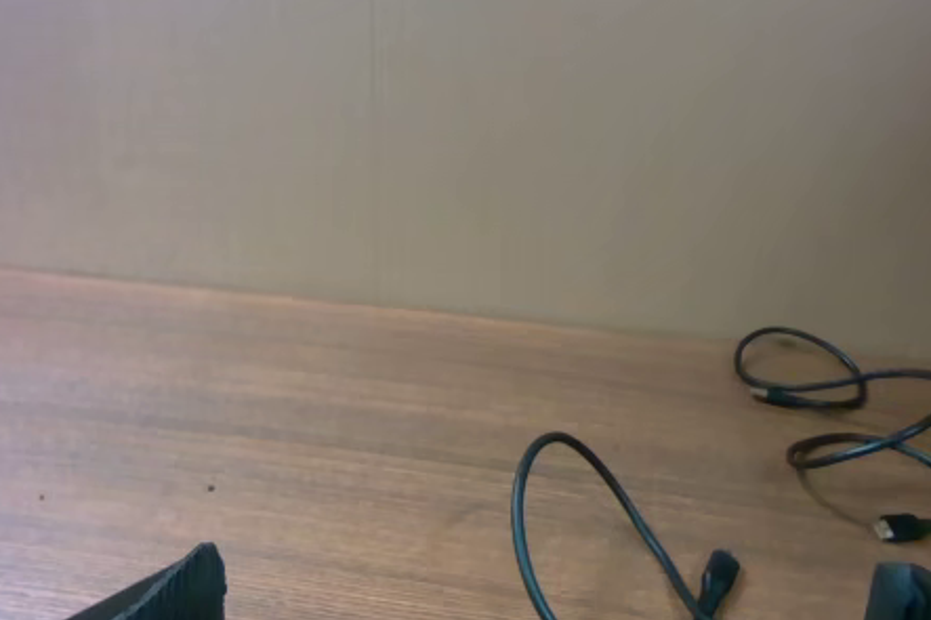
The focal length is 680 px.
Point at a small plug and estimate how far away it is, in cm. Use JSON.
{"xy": [900, 528], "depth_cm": 39.0}
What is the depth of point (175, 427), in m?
0.45
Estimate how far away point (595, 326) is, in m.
0.64
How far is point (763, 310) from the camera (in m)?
0.62
